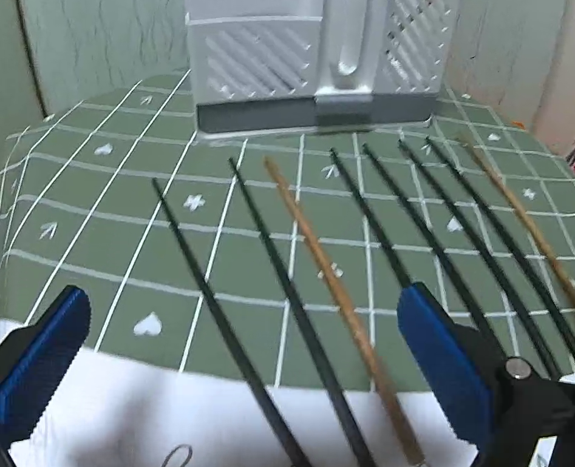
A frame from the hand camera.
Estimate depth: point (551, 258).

24.4 cm

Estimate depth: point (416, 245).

24.7 cm

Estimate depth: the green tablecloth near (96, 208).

24.7 cm

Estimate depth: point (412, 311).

10.8 cm

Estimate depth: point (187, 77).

41.1 cm

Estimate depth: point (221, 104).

28.9 cm

